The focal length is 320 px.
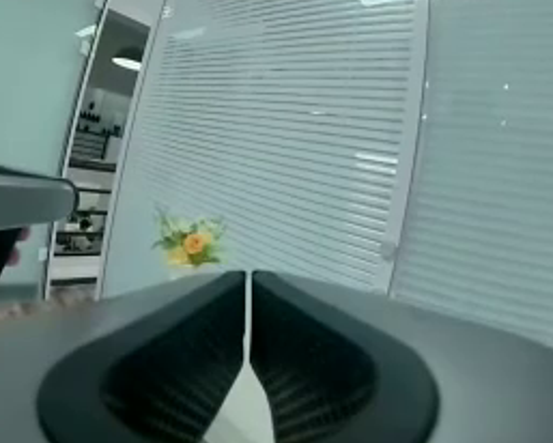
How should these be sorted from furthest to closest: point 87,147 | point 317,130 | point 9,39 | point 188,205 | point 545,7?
point 87,147 > point 9,39 > point 188,205 > point 317,130 > point 545,7

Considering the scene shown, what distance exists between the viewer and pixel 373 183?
0.668 meters

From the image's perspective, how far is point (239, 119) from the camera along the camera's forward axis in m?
0.896

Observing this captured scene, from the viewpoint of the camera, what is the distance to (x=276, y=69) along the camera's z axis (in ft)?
2.684

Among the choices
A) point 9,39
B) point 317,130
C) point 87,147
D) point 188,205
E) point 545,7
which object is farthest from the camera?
point 87,147

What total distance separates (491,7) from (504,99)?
0.637ft

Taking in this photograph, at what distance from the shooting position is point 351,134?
693mm

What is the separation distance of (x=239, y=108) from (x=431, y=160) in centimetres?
55.2

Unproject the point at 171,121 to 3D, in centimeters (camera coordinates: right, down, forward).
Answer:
(-38.6, -35.0, 110.0)

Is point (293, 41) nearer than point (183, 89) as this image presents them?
Yes

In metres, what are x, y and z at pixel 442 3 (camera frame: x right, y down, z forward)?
(0.366, -0.432, 0.537)

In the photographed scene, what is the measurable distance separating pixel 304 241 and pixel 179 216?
0.472 meters

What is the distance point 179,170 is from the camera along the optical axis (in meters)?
1.058

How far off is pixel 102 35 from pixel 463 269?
2.473 metres

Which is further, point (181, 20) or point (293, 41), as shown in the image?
point (181, 20)

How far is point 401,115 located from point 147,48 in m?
1.179

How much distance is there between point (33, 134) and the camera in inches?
65.79

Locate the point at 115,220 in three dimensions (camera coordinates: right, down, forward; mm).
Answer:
(-688, 24, 1330)

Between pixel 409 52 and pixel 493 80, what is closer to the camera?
pixel 493 80

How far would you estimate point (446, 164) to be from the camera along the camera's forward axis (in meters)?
0.575

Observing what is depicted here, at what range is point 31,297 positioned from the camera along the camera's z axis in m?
1.905

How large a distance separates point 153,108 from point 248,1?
1.898 ft

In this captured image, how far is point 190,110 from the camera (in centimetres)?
103.7
